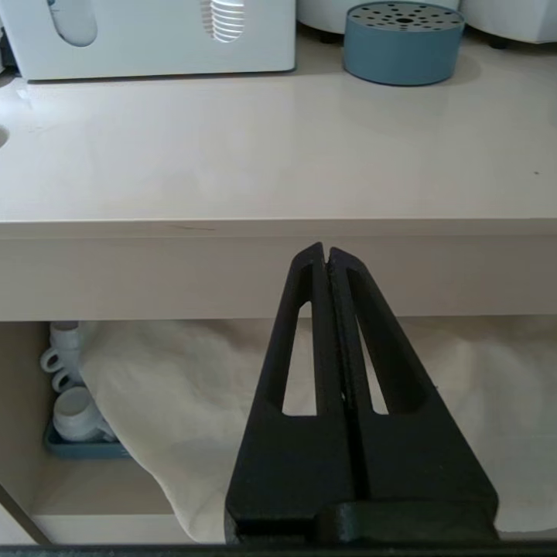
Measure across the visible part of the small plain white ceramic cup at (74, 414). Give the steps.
Actual size ≈ 8.1 cm
Edge pixels: (61, 393), (91, 442)
Apparent size = √((91 − 61)² + (442 − 393)²) = 57 px
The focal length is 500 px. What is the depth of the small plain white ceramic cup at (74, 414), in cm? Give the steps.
Depth = focal length × actual size / apparent size = 500 × 8.1 / 57 = 71.1 cm
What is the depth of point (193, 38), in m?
0.488
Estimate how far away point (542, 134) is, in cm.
42.2
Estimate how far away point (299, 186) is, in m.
0.363
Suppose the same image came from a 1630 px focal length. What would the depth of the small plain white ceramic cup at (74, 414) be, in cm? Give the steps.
Depth = focal length × actual size / apparent size = 1630 × 8.1 / 57 = 231.6 cm
